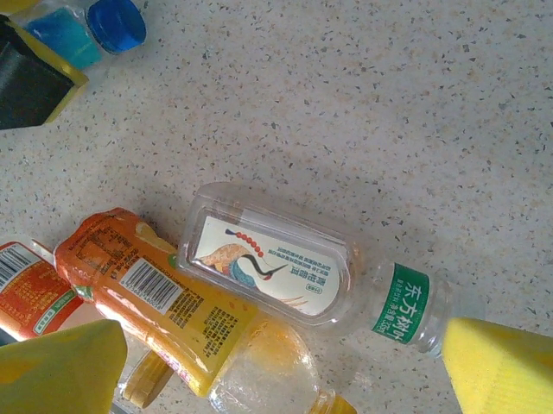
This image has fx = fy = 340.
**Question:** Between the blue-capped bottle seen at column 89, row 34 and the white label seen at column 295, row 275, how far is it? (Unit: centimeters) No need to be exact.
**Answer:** 20 centimetres

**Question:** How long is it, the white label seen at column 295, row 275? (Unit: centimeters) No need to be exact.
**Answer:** 8 centimetres

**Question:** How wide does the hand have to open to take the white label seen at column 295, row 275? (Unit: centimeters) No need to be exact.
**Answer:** 3 centimetres

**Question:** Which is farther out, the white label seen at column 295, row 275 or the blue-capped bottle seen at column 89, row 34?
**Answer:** The blue-capped bottle

